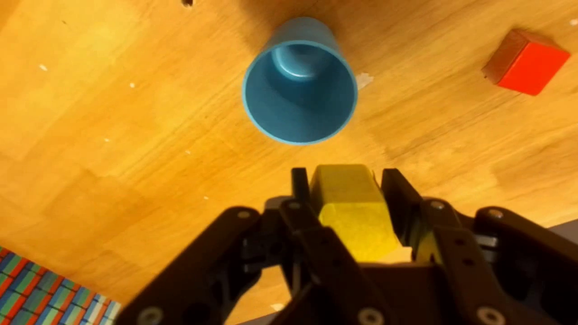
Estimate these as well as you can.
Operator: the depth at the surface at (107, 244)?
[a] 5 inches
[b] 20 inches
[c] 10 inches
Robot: b
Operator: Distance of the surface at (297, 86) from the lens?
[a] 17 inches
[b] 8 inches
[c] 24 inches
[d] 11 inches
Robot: d
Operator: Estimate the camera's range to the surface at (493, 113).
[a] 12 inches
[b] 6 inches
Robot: a
